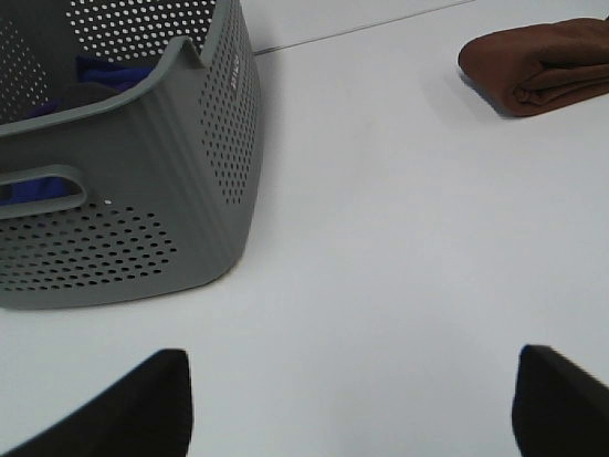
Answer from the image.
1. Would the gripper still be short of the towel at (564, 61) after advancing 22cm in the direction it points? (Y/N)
Y.
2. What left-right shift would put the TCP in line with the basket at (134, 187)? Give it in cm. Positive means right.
-12.0
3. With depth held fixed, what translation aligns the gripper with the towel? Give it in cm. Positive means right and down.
[18.0, -5.0]
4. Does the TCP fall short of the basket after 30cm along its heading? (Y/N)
N.
